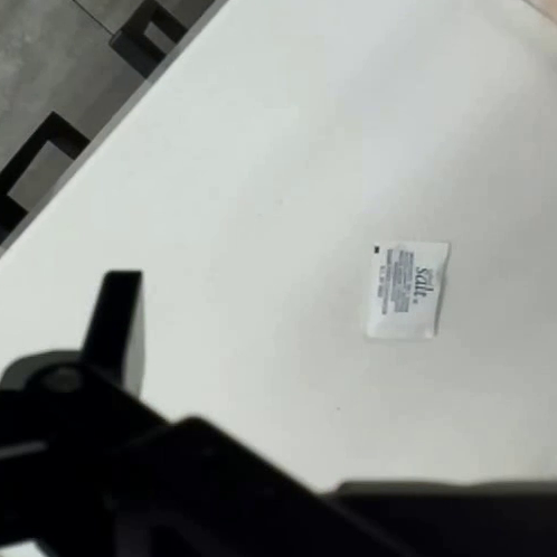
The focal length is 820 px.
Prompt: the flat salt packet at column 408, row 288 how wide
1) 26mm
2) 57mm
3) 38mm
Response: 1

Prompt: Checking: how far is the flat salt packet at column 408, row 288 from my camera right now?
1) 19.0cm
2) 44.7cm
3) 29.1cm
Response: 3

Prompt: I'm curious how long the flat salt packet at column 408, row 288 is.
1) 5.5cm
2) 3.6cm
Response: 2

